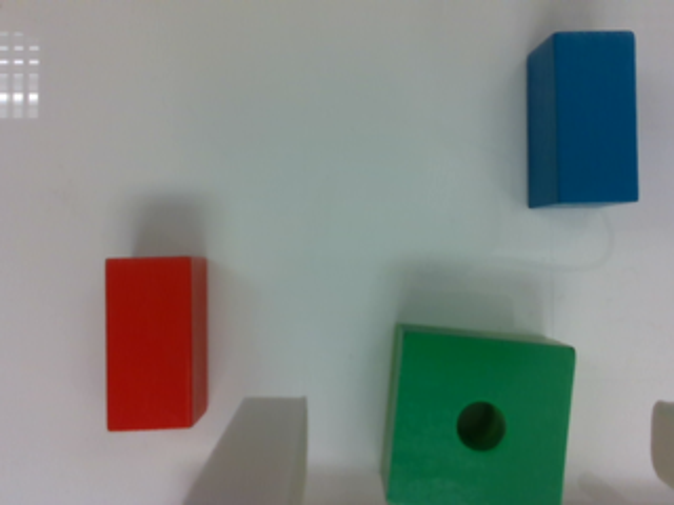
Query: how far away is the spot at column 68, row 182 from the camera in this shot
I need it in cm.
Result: Around 25.0 cm.
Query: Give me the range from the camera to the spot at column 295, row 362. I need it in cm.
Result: Around 25.2 cm.
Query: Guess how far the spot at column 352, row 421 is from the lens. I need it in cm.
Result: Around 25.2 cm.
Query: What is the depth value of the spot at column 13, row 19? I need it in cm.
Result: Around 25.0 cm.
